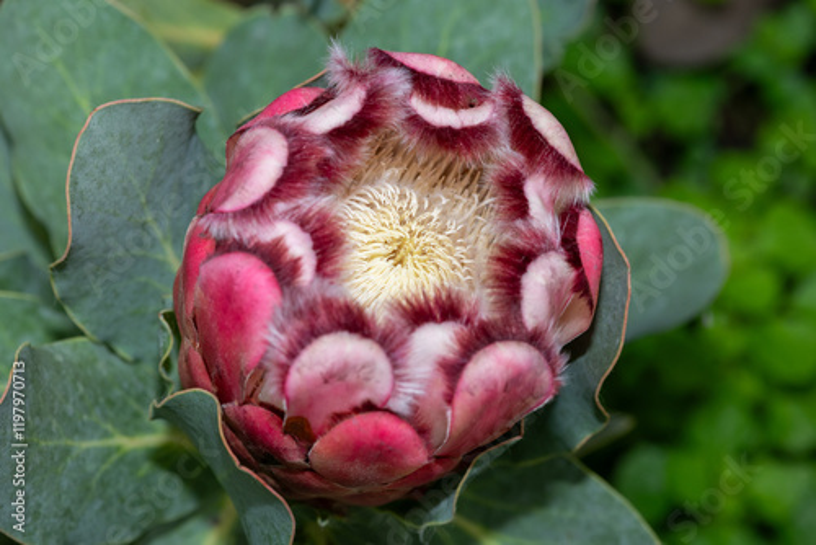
Query: how far behind the protea flower located at (x=387, y=278), depth-wise, is the spot at (x=634, y=222)?
(1) 16.6 cm
(2) 9.3 cm
Result: (2) 9.3 cm
Query: Please tell me the depth of the green leaf located at (x=129, y=221) as seen from the camera.
(1) 52.9 cm
(2) 31.4 cm
Result: (2) 31.4 cm
Query: Let me know the depth of the flower center florets located at (x=413, y=225).
(1) 14.3 cm
(2) 29.9 cm
Result: (2) 29.9 cm
Query: Estimate the camera's range to the spot at (x=299, y=245).
(1) 6.6 cm
(2) 27.1 cm
(3) 3.3 cm
(4) 13.4 cm
Result: (2) 27.1 cm
Query: What distance separates the protea flower located at (x=387, y=278) from the green leaf located at (x=129, y=221)?
(1) 3.1 cm
(2) 6.5 cm
(3) 1.5 cm
(4) 0.7 cm
Result: (2) 6.5 cm
Query: I'd like the distance from the camera to the spot at (x=124, y=185).
(1) 45.2 cm
(2) 30.7 cm
Result: (2) 30.7 cm
Query: Please tell me the depth of the spot at (x=337, y=423) as seen from the camera.
(1) 44.5 cm
(2) 26.2 cm
(3) 15.4 cm
(4) 9.0 cm
Result: (2) 26.2 cm
